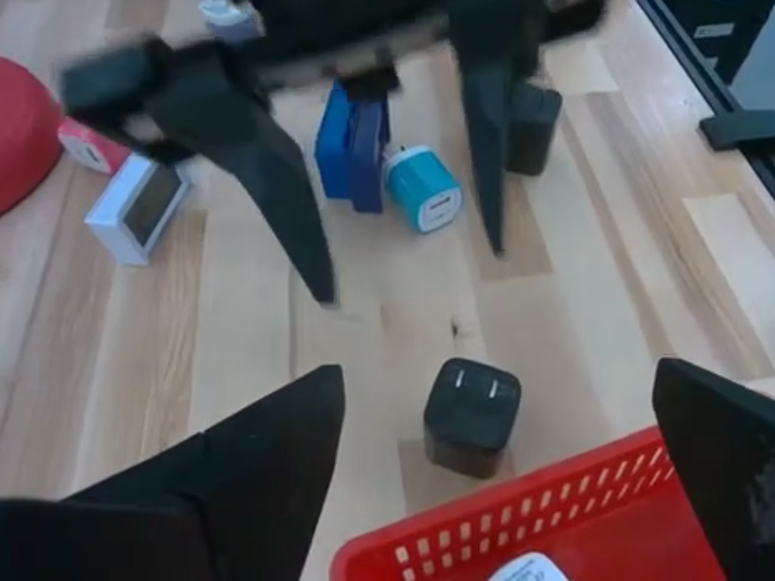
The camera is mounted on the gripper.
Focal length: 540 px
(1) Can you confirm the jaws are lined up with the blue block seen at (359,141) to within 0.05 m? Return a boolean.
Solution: false
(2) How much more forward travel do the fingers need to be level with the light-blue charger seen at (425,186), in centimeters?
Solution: 17.6 cm
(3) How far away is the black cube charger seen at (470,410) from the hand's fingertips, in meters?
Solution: 0.088 m
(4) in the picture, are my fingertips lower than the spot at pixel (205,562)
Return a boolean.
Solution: false
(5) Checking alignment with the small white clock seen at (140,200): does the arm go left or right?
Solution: left
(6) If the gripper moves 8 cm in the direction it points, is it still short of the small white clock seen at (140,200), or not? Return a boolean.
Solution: true
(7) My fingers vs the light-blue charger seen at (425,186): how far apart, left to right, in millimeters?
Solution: 27 mm left
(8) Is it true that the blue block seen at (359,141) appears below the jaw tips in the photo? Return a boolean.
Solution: false
